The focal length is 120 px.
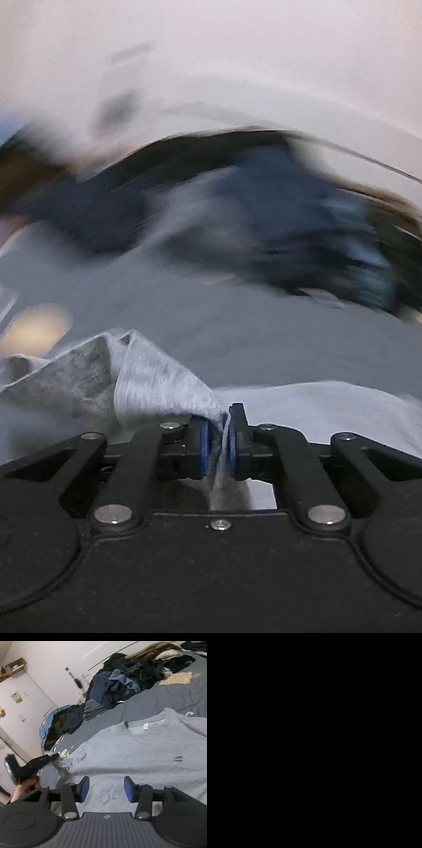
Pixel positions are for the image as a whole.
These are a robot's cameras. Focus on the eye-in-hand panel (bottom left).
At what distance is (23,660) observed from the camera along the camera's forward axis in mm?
1663

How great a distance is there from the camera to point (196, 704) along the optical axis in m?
0.307

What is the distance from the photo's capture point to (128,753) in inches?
13.44

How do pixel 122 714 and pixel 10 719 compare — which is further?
pixel 10 719

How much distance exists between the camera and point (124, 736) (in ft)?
1.364

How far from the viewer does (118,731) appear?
1.455ft

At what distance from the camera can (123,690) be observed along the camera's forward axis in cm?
65.1

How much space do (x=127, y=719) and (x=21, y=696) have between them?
2208 millimetres

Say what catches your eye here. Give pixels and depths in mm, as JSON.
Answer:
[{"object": "dark bedcover", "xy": [199, 693], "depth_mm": 327}, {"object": "grey t-shirt", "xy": [150, 751], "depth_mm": 297}]

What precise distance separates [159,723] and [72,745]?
459 mm

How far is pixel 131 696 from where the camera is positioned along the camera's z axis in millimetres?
655

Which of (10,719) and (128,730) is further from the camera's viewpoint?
(10,719)

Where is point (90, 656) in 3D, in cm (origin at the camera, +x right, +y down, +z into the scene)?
(-19.2, -124.4, 141.6)

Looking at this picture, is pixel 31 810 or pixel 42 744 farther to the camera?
pixel 42 744

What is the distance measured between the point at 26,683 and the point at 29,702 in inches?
18.49

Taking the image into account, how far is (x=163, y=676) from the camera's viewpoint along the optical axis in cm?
58.6

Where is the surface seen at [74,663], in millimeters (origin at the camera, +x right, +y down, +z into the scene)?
(-461, -1276, 1608)

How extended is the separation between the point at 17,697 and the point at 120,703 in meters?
2.050
